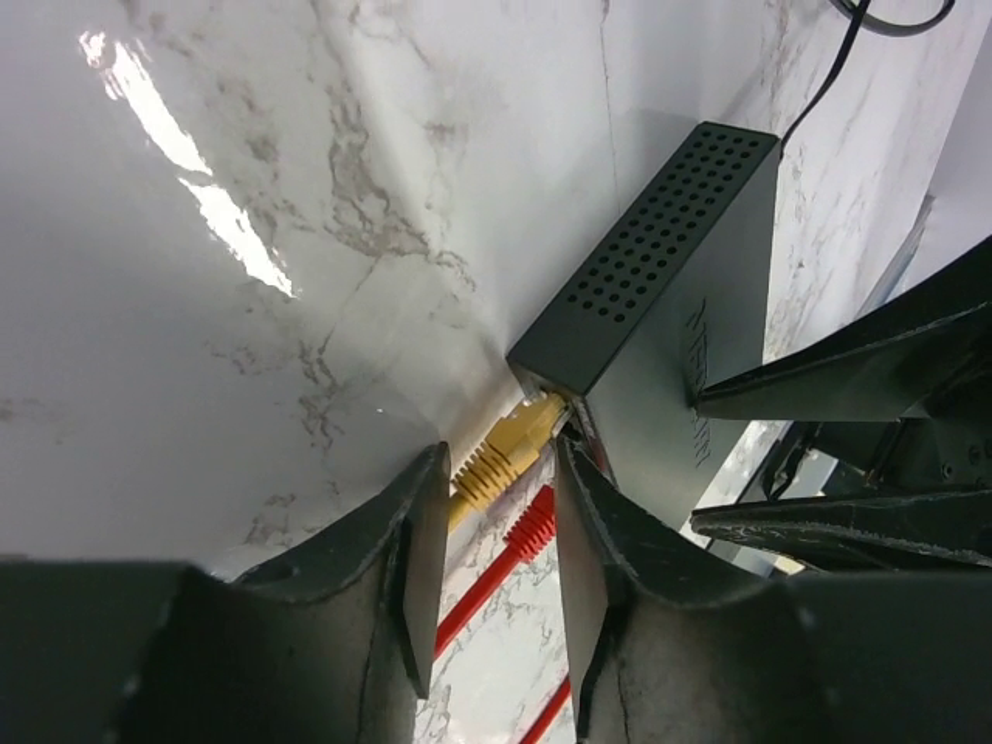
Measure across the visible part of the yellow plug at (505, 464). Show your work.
Actual size ≈ 1.3 cm
Edges: (483, 442), (518, 477)
Apparent size = √((518 − 483)² + (477 − 442)²) = 49 px
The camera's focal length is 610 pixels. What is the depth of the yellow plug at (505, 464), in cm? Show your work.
Depth = focal length × actual size ÷ apparent size = 610 × 1.3 ÷ 49 = 16.2 cm
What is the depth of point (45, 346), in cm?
7.7
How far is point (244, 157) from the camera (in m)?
0.086
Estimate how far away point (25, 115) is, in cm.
6.6
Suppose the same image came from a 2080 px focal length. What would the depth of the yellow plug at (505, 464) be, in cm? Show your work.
Depth = focal length × actual size ÷ apparent size = 2080 × 1.3 ÷ 49 = 55.2 cm
